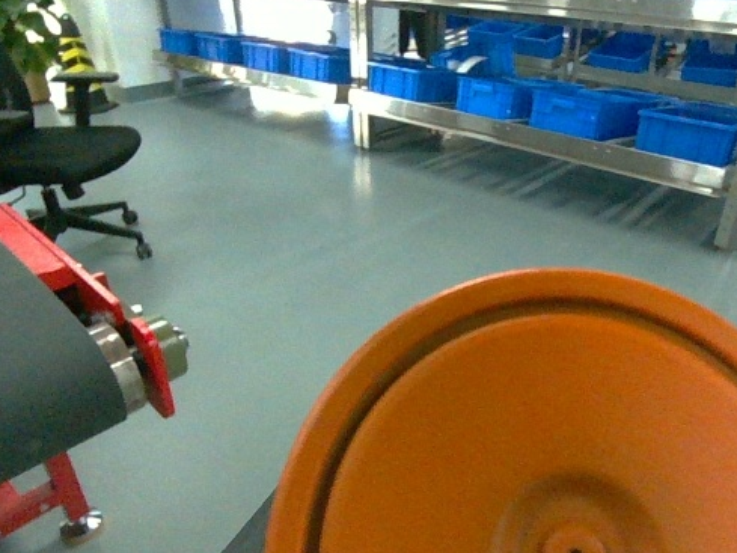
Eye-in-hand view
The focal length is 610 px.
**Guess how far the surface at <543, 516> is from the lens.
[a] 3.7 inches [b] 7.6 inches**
[a] 3.7 inches

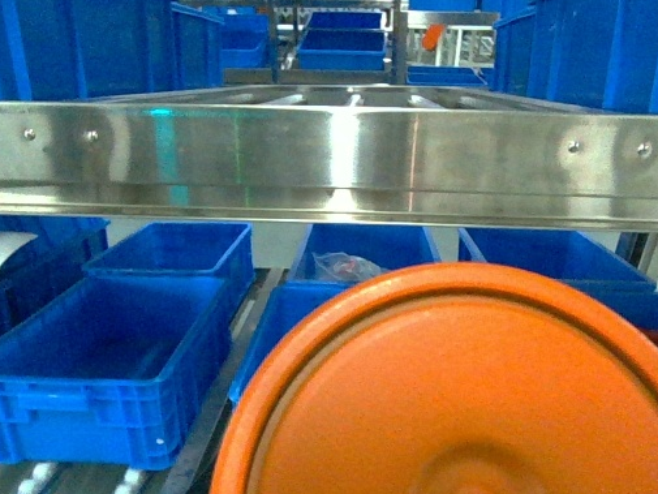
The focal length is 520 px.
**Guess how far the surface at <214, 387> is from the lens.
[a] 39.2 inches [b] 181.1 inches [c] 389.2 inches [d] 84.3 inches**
[a] 39.2 inches

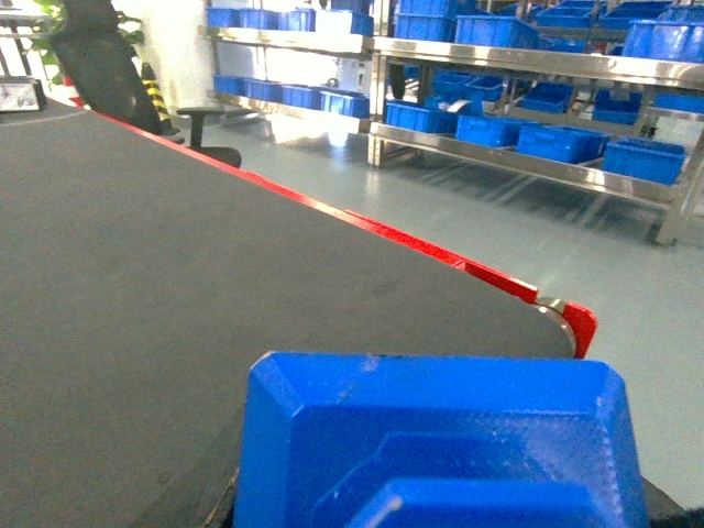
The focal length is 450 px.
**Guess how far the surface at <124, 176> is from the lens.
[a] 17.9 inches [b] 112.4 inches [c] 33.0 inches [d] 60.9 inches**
[c] 33.0 inches

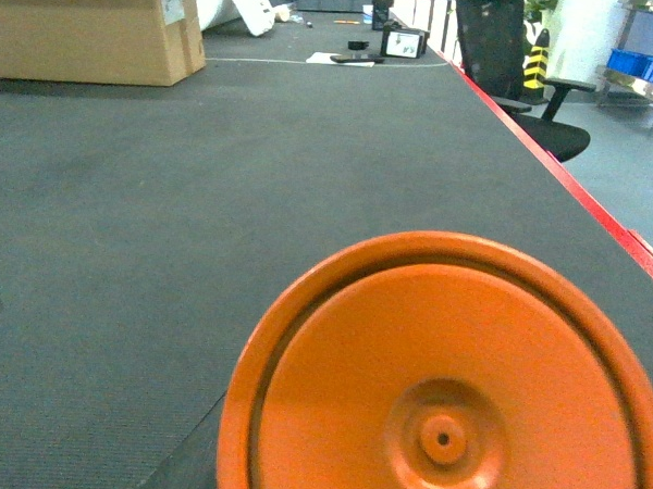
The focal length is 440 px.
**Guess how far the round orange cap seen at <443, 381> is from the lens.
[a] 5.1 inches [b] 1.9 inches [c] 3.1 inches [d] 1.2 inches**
[c] 3.1 inches

